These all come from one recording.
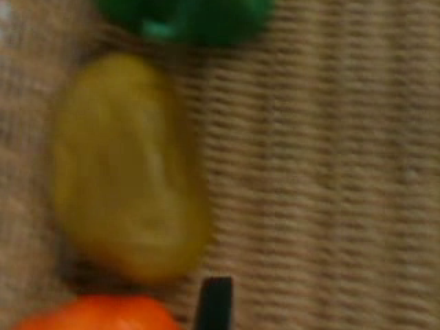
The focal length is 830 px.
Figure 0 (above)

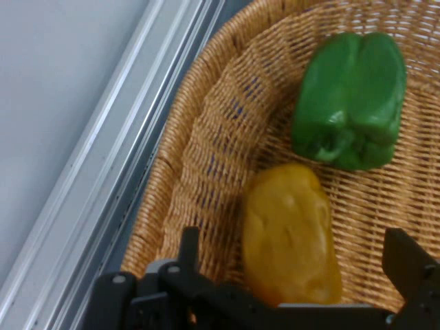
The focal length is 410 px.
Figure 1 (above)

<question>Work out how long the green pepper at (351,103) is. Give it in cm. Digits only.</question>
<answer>8.7</answer>
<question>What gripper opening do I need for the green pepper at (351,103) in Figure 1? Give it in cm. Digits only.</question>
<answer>5.9</answer>
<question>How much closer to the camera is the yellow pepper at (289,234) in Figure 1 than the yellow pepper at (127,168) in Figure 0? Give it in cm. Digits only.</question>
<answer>7.9</answer>
